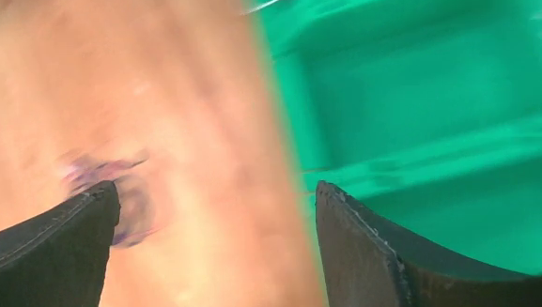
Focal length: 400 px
I need to know if the point at [388, 41] is closer than 200 millimeters to the camera. Answer yes or no.
no
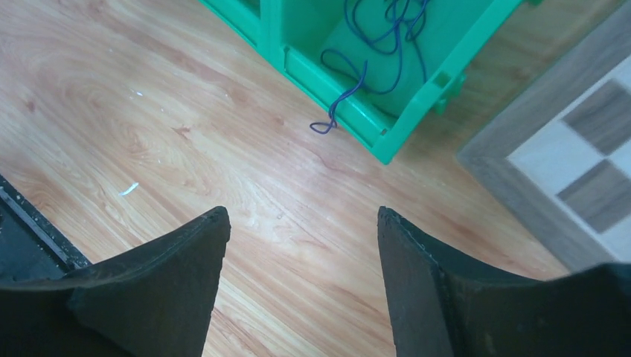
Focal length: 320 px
I need to know if the point at [91, 79] is closer than 900 millimeters to the camera. Answer yes or no.
yes
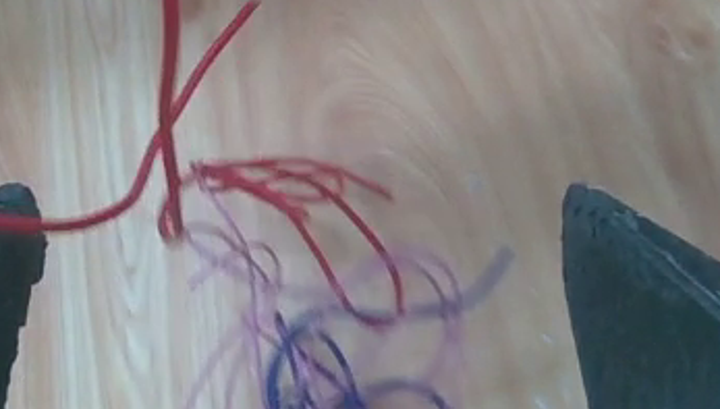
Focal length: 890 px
I need to know if the point at [181, 214] is closer than 200 millimeters to the camera. Answer yes or no.
no
